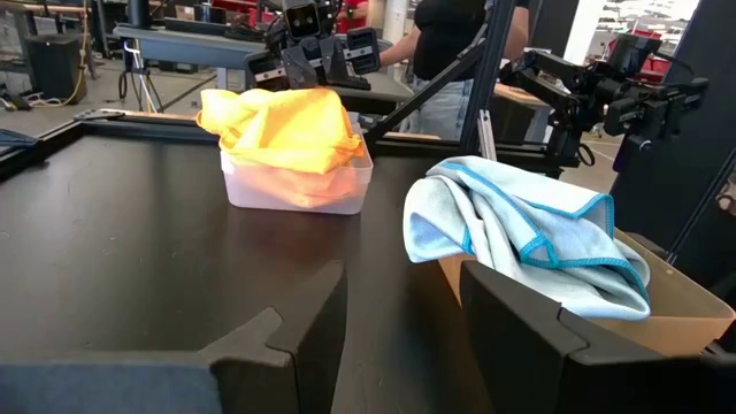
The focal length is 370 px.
Query: Tell me how much farther the gripper must advance to line up with the orange towels near 288,127. No need to be exact. Tell me briefly.
Result: About 0.36 meters, forward only.
Query: Is the gripper currently to the right of the orange towels near 288,127, so that it must move left? Answer yes or no.
Result: Yes.
